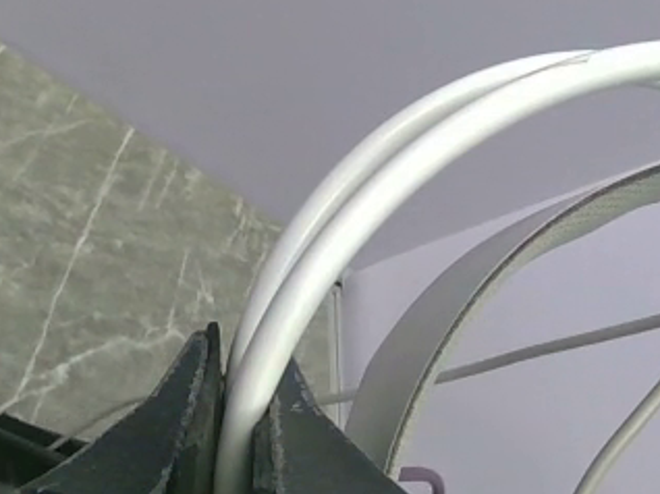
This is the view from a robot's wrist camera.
farther from lens, the point at (318, 366) or the point at (436, 347)	point at (318, 366)
farther one between the point at (229, 40) and the point at (341, 355)	point at (341, 355)
the point at (223, 264) z-depth (millimetres)	853
